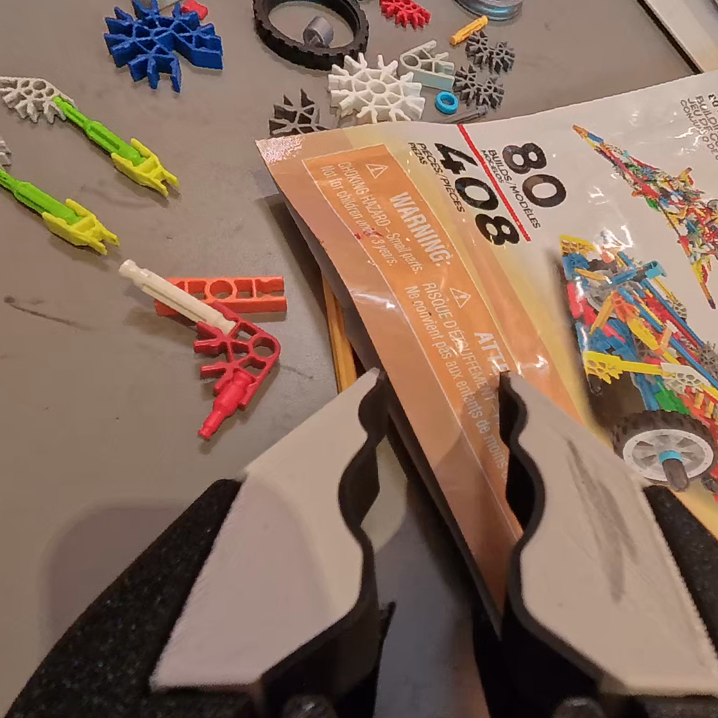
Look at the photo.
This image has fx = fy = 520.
true distance the spot at pixel (95, 649) to the spot at pixel (230, 500): 29 millimetres
the spot at pixel (95, 649) z distance from camera: 68 millimetres
depth of the spot at pixel (230, 500): 92 millimetres
farther item, the spot at pixel (97, 299) vs the spot at pixel (649, 580): the spot at pixel (97, 299)
depth of the spot at pixel (288, 359): 172 millimetres
the spot at pixel (344, 423) depth: 112 millimetres
camera-to-spot at pixel (457, 371) distance: 154 millimetres
